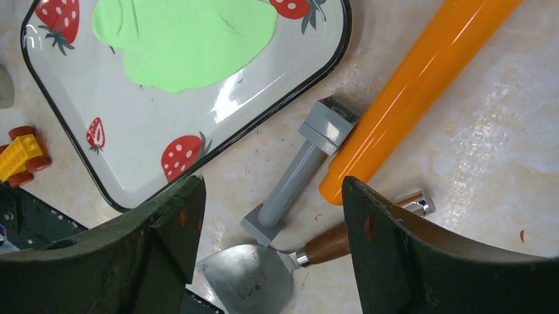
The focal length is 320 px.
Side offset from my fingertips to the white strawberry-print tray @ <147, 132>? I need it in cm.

Lining my fingers up with the white strawberry-print tray @ <147, 132> takes a sideways move of 14.1 cm to the left.

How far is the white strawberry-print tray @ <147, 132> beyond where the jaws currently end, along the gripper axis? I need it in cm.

Ignoring sideways offset, the white strawberry-print tray @ <147, 132> is ahead of the fingertips along the gripper's pointing direction by 15.1 cm.

